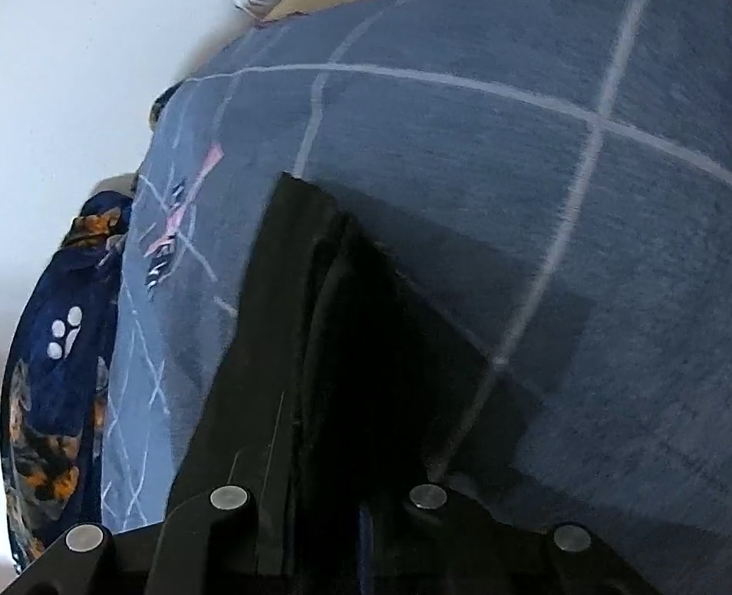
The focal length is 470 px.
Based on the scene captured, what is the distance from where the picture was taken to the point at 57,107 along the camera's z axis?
1.767 ft

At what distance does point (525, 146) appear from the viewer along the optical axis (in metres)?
0.115

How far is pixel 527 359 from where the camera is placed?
0.355ft

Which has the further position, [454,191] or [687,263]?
[454,191]

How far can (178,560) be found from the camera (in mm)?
59

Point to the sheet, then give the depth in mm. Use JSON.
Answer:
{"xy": [678, 262], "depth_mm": 82}

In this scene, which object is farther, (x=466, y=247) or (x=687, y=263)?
(x=466, y=247)

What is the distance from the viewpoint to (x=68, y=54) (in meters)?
0.519

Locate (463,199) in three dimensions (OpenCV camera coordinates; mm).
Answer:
(28, -27, 131)

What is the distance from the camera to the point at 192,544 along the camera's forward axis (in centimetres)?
6.3

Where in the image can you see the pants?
(325, 300)

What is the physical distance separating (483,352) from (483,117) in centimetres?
6.7

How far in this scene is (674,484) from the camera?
0.243ft

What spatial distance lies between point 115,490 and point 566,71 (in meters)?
0.540

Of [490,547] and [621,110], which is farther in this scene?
[621,110]

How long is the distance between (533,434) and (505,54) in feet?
0.350

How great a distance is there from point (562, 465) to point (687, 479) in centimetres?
3.0

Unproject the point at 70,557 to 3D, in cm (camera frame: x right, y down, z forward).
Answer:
(-4.6, 4.2, 5.6)

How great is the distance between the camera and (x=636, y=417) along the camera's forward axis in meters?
0.084
